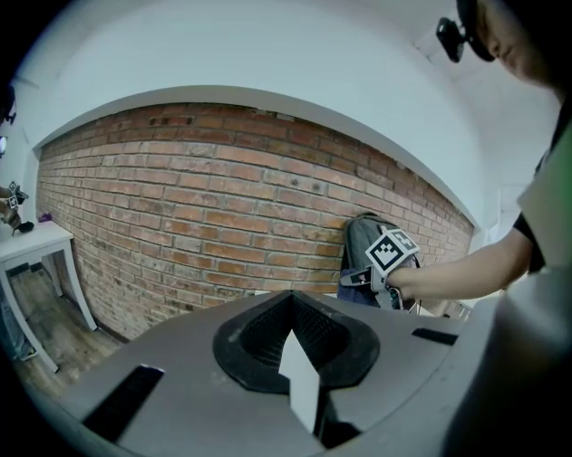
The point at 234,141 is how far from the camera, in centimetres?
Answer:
42.0
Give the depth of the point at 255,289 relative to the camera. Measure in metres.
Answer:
0.518
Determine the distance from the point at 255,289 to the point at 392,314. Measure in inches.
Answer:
20.8
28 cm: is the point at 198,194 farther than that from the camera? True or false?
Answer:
True
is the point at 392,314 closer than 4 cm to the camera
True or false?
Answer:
False
